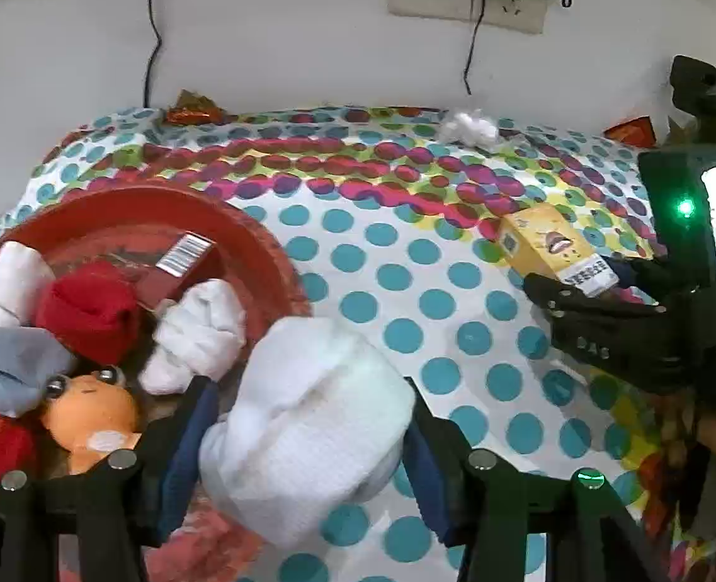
**Estimate depth: the red tray @ 264,247.**
I'd estimate 21.8 centimetres.

**depth from camera for the grey sock @ 5,358**
Around 12.5 centimetres.

**Which is closest to the camera between the red sock @ 88,311 and the red box @ 181,266?**
the red sock

